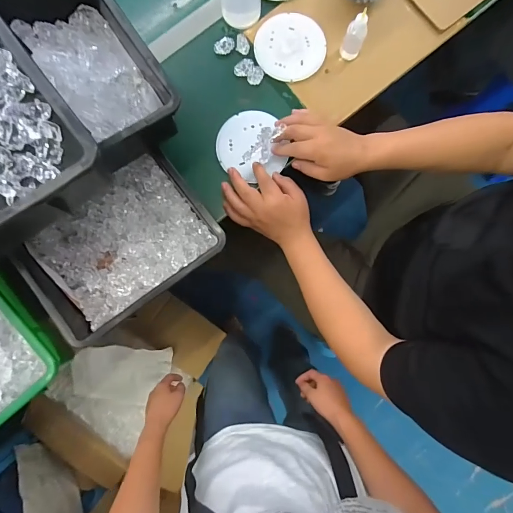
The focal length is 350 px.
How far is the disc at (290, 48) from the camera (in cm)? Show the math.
Opposite edges: (253, 48), (326, 48)
Actual span ≈ 13.8 cm
Span in the image = 326 − 253 = 73 px
Distance from the camera = focal length × actual span ÷ span in the image = 350 × 13.8 ÷ 73 = 66.2 cm
